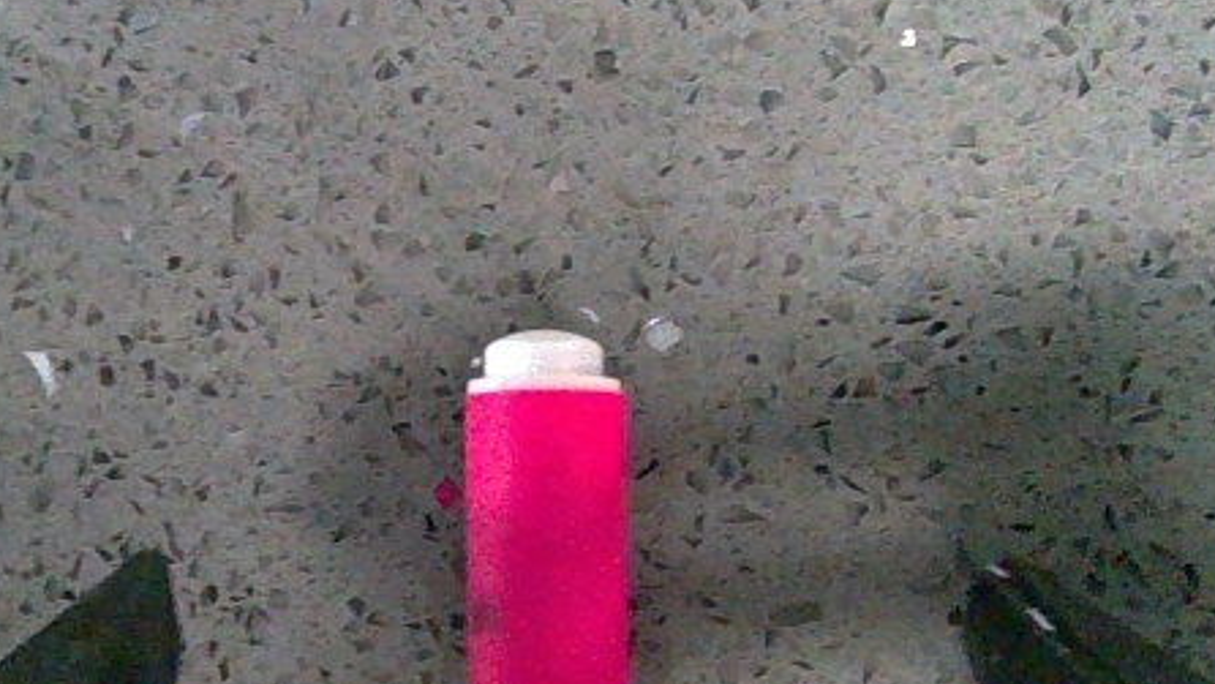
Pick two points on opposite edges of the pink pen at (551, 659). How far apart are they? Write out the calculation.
True size ≈ 1.5 cm
Edges: (469, 661), (627, 658)
Apparent size = √((627 − 469)² + (661 − 658)²) = 158 px
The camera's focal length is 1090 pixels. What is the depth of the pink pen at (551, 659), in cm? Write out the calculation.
Distance from the camera = focal length × true size / apparent size = 1090 × 1.5 / 158 = 10.3 cm
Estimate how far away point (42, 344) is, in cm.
12.3
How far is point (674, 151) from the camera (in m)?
0.110
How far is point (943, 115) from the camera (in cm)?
10.6
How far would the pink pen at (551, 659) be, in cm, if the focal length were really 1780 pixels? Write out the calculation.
Distance from the camera = focal length × true size / apparent size = 1780 × 1.5 / 158 = 16.9 cm
